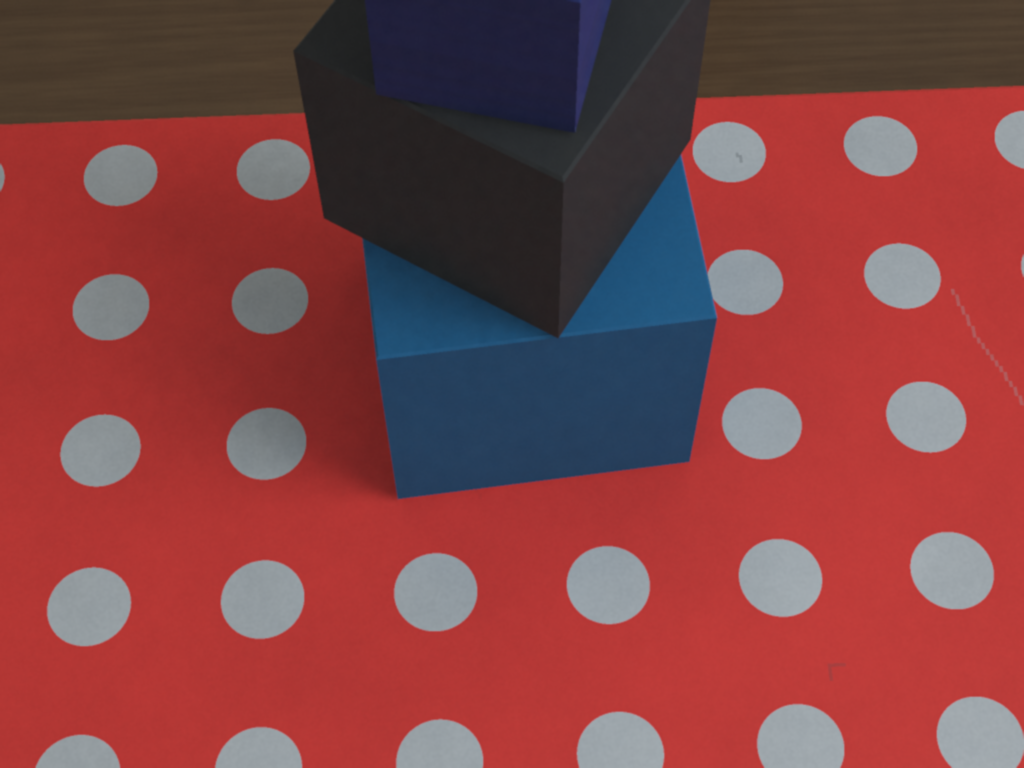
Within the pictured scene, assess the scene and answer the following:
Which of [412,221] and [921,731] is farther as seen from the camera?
[921,731]

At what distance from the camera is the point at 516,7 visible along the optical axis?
0.23 meters

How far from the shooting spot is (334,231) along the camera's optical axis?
360 mm

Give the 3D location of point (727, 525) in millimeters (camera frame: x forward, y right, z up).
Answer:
(329, 40, -26)

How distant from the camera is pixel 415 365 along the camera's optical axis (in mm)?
287

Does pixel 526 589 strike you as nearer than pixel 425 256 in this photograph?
No

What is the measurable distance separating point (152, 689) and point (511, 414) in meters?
0.08

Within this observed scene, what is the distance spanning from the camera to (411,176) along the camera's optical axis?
0.875 feet

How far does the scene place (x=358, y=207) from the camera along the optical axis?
0.28 metres

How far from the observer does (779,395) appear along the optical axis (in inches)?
13.45

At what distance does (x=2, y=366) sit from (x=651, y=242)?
135 millimetres

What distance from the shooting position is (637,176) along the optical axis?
280mm

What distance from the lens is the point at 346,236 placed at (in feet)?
1.18

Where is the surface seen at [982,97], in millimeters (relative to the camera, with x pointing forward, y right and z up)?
(374, 99, 60)

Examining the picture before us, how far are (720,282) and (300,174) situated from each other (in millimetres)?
89

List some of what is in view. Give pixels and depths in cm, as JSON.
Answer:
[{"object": "block", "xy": [503, 176], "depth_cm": 25.2}]

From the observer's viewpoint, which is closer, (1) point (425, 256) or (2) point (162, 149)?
(1) point (425, 256)

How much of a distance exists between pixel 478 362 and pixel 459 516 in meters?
0.05
